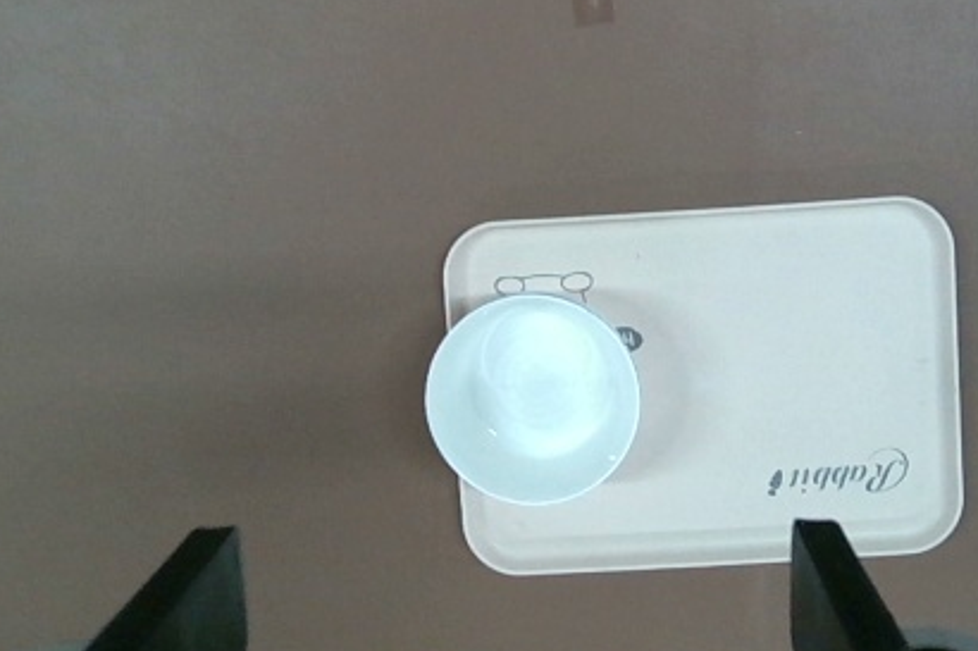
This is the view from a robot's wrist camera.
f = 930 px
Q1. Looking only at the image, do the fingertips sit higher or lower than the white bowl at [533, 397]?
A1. lower

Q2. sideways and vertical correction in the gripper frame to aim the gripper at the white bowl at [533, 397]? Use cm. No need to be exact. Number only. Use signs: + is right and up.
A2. -2, -9

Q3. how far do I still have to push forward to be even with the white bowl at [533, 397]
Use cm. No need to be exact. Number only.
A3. 38

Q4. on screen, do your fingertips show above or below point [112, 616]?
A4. above

